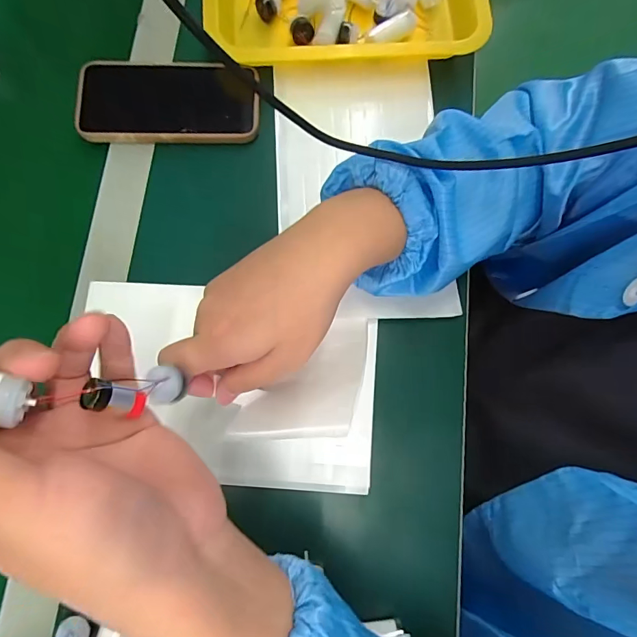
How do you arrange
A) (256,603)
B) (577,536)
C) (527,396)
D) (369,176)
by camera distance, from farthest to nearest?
(527,396)
(369,176)
(577,536)
(256,603)

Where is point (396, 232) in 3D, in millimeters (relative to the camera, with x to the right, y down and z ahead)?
(51, -56, 269)

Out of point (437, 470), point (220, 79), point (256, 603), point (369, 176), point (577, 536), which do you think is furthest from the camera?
point (220, 79)

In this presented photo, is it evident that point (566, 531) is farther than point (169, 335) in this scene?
No

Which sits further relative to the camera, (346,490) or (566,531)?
(346,490)

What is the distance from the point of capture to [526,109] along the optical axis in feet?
0.983

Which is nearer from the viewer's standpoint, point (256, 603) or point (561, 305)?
point (256, 603)

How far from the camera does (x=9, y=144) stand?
1.421 ft

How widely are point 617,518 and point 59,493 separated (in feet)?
0.822

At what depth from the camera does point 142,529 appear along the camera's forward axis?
0.484 ft

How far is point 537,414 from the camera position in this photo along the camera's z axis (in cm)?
29.2

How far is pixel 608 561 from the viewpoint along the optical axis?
0.655ft

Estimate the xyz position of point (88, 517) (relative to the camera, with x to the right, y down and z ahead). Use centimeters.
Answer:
(-7.8, 6.8, 13.9)

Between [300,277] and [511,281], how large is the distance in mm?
259

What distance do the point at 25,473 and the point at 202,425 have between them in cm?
19.2

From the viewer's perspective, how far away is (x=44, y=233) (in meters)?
0.446

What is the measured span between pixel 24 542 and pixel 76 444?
5.7 centimetres

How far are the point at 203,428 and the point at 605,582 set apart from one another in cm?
26.8

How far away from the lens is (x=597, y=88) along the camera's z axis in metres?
0.281

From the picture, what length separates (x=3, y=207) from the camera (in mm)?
427

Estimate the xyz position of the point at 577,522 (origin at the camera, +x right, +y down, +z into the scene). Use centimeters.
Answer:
(14.2, 11.1, 22.4)

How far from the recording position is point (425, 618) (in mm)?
292

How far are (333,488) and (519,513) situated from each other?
0.130 m
